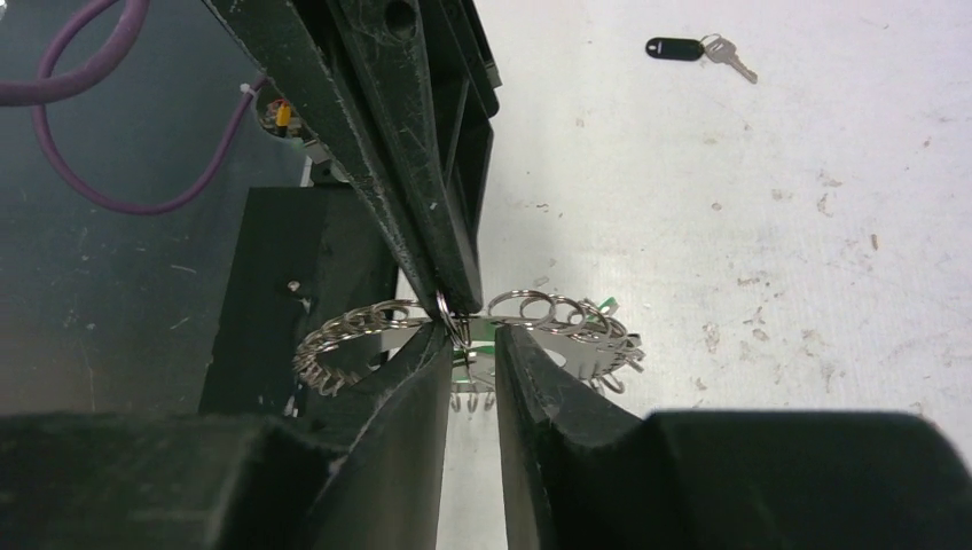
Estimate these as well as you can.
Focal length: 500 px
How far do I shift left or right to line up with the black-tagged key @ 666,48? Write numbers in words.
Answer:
Right: sixteen centimetres
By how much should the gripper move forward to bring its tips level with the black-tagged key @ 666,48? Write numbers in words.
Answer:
Thirty-four centimetres
